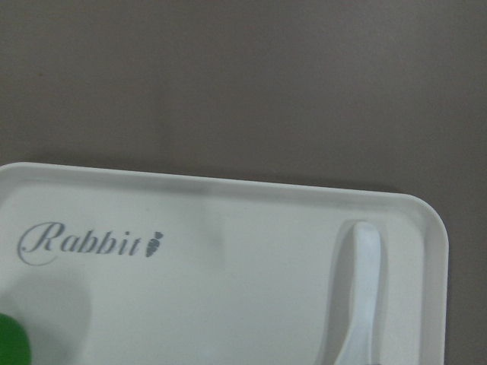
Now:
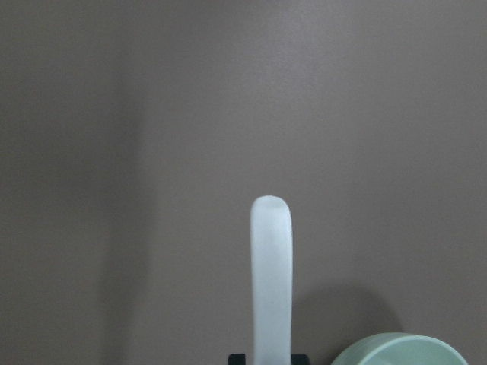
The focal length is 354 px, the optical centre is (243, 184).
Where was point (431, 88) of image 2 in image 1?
out of view
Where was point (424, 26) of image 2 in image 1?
out of view
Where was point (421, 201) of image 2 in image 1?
out of view
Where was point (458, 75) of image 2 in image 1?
out of view
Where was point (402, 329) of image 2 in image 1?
out of view
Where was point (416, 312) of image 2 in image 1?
out of view
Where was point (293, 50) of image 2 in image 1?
out of view
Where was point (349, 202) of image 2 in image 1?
out of view
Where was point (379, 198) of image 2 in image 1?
out of view
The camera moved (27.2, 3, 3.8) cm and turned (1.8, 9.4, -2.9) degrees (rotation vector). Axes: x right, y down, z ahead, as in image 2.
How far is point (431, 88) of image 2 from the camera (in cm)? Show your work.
In image 1: out of view, so can't triangulate
Depth by eye ≈ 34.1 cm
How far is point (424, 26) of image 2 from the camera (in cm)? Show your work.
In image 1: out of view, so can't triangulate
Depth by eye ≈ 34.5 cm
